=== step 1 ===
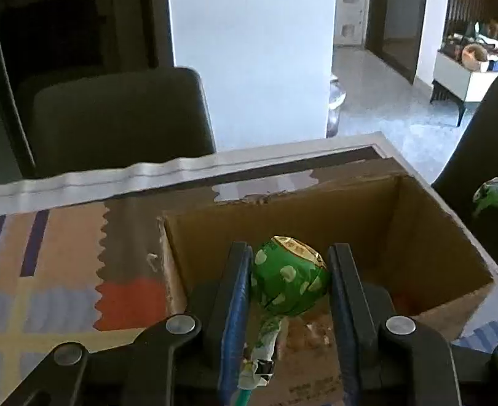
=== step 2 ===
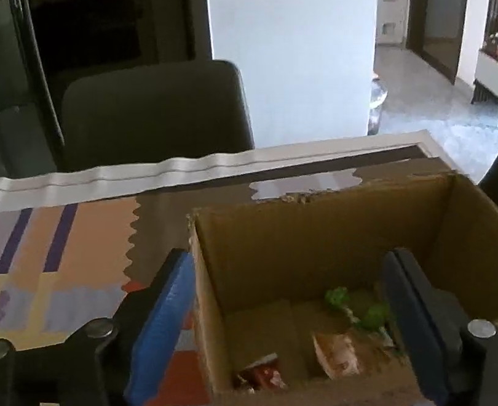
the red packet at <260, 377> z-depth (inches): 12
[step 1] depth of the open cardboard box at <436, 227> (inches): 12
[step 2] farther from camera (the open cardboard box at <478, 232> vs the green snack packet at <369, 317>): green snack packet
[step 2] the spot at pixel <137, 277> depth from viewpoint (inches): 17
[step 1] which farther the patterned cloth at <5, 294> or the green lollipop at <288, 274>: patterned cloth
